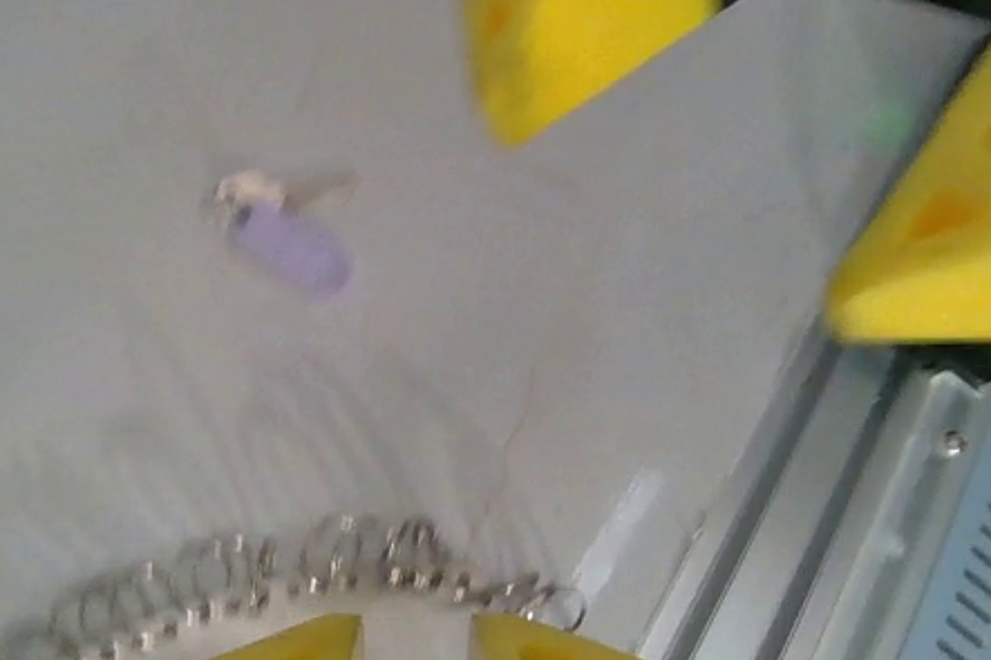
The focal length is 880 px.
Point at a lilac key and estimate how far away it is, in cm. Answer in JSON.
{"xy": [296, 247], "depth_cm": 32.0}
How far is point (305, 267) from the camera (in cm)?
31.8
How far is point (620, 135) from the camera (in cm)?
37.4
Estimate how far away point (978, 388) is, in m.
0.376
